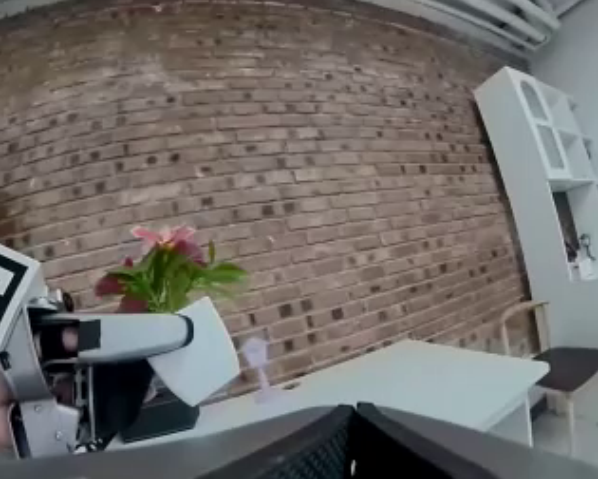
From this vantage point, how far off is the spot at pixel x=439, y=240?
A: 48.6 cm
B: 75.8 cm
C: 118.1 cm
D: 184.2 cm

C

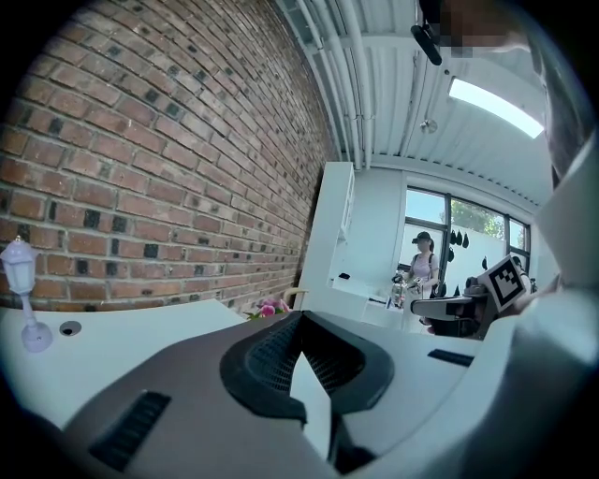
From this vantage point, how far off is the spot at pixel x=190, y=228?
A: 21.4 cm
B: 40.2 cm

B

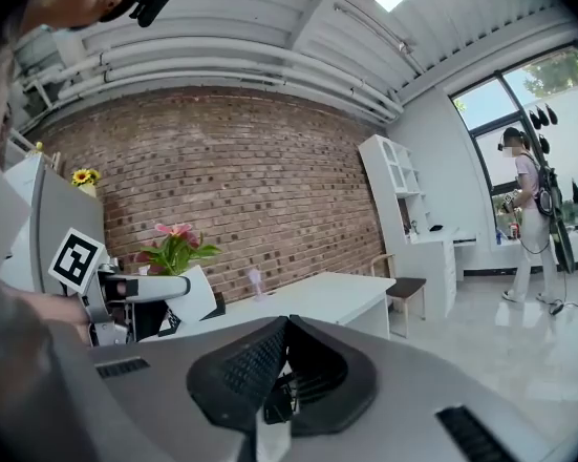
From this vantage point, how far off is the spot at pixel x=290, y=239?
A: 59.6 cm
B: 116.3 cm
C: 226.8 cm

B

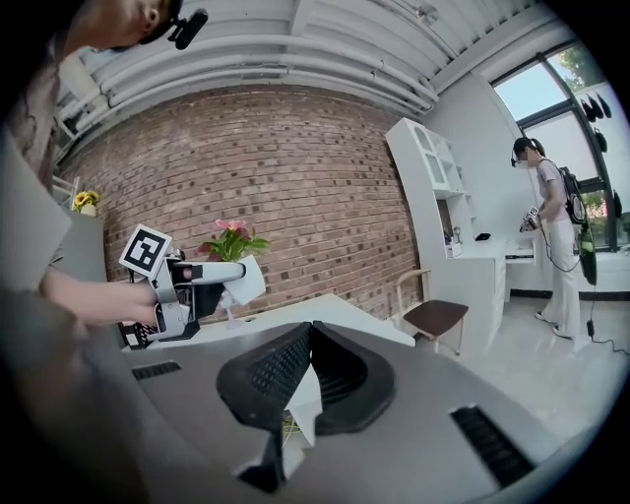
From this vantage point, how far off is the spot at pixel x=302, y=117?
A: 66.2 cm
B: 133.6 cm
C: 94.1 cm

C

